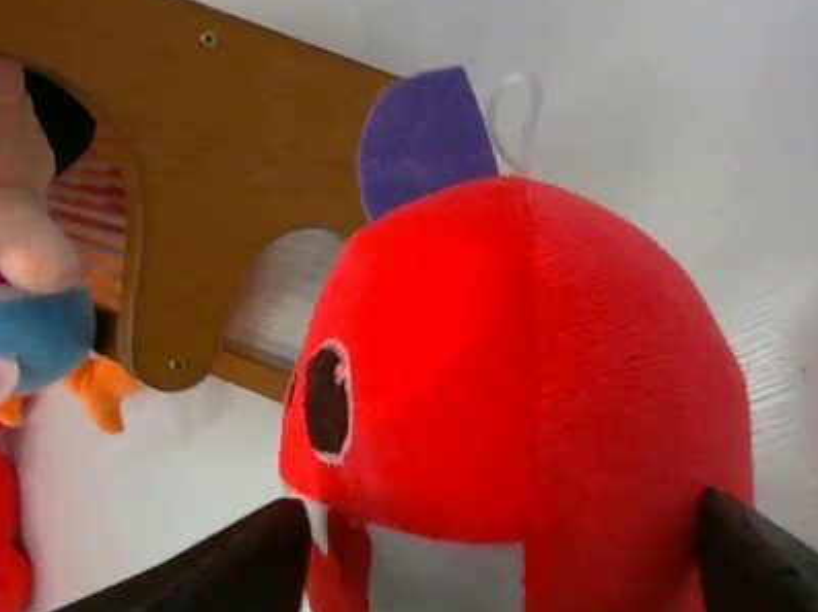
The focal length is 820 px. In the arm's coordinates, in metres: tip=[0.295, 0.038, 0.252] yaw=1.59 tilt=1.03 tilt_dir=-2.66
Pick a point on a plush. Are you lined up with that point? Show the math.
Plush: pixel (514, 413)
Where the gripper would land, going straight down: (501, 513)
Error right in the picture: about 0.018 m
Error up in the picture: about 0.019 m
Picture right, in the arm's axes = (cos(yaw), sin(yaw)) = (cos(1.59), sin(1.59)) = (-0.019, 1.000)
Picture up, in the arm's axes = (-sin(yaw), cos(yaw)) = (-1.000, -0.019)
Move = error right * picture right + error up * picture up = 0.018 * (-0.019, 1.000) + 0.019 * (-1.000, -0.019) = (-0.019, 0.018) m
Goal = tip + move = (0.295, 0.038) + (-0.019, 0.018) = (0.276, 0.056) m
Distance to move = sqrt((-0.019)^2 + 0.018^2) = 0.026 m
Lined up (within 0.02 m)? 0.026 >= 0.02, so no
